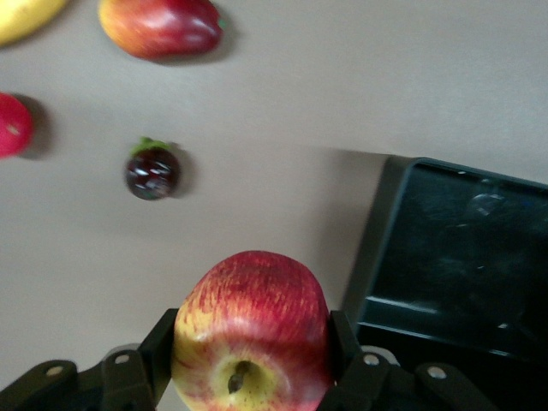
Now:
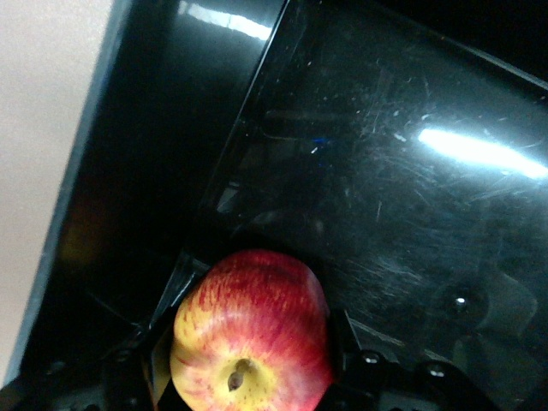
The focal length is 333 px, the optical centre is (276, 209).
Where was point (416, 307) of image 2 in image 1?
[461, 274]
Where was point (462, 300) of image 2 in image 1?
[480, 266]
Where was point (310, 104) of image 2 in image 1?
[400, 204]
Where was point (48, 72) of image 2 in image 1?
[278, 214]
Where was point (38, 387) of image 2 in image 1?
on the gripper
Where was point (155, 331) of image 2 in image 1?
on the gripper
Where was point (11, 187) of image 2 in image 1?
hidden
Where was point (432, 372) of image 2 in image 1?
on the gripper
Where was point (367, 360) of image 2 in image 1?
on the gripper
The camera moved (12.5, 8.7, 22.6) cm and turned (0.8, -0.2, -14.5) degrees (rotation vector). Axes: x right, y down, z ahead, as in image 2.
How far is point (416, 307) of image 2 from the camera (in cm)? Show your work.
In image 1: (461, 274)
Lens distortion: small
Without the rotation = (461, 274) rotated by (-0.8, 0.2, 14.5) degrees = (440, 324)
Disparity in x = 440 - 416 = 24 px
Pixels from centre = 440 - 276 = 164 px
Depth = (focal length * move right - pixels from centre * move ahead) / disparity = (333 * 12.5 - 164 * 22.6) / 24 = (4162.5 - 3706.4) / 24 = 456.1 / 24 = 19.0 cm
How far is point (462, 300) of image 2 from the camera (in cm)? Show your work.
In image 1: (480, 266)
Lens distortion: small
Without the rotation = (480, 266) rotated by (-0.8, 0.2, 14.5) degrees = (461, 321)
Disparity in y = 321 - 300 = 21 px
Pixels from centre = 321 - 209 = 112 px
Depth = (focal length * move down - pixels from centre * move ahead) / disparity = (333 * 8.7 - 112 * 22.6) / 21 = (2897.1 - 2531.2) / 21 = 365.9 / 21 = 17.4 cm
